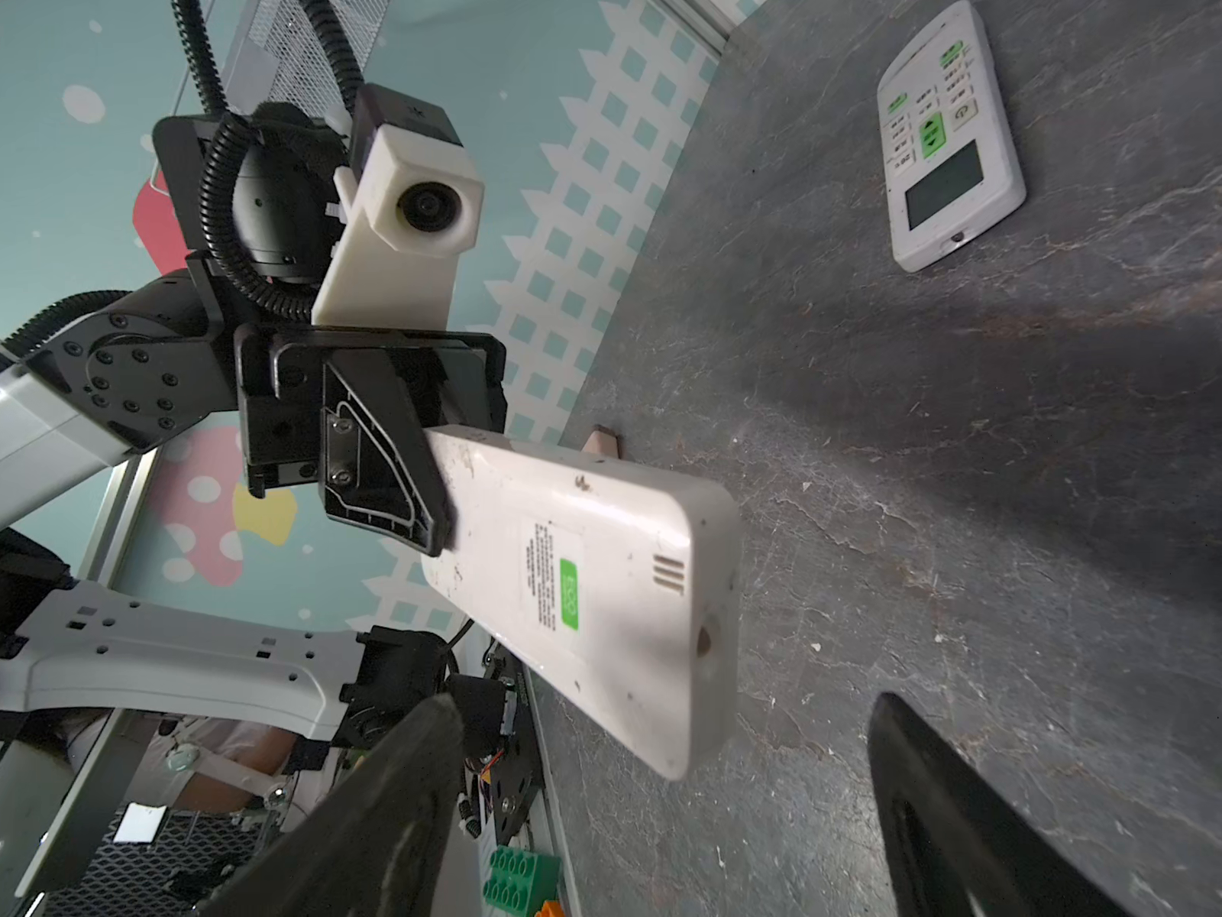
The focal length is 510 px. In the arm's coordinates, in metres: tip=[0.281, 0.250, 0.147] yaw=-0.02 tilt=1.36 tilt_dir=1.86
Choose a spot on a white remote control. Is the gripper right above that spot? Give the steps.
White remote control: at (953, 173)
Where the gripper would land: (678, 736)
Error right in the picture: about 0.084 m
Error up in the picture: about 0.216 m
Picture right, in the arm's axes = (cos(yaw), sin(yaw)) = (cos(-0.02), sin(-0.02)) = (1.000, -0.020)
Picture up, in the arm's axes = (-sin(yaw), cos(yaw)) = (0.020, 1.000)
Move = error right * picture right + error up * picture up = 0.084 * (1.000, -0.020) + 0.216 * (0.020, 1.000) = (0.088, 0.214) m
Target = tip + move = (0.281, 0.250) + (0.088, 0.214) = (0.369, 0.464) m
Length of the move = sqrt(0.088^2 + 0.214^2) = 0.231 m
Lined up (within 0.02 m)? 0.231 >= 0.02, so no
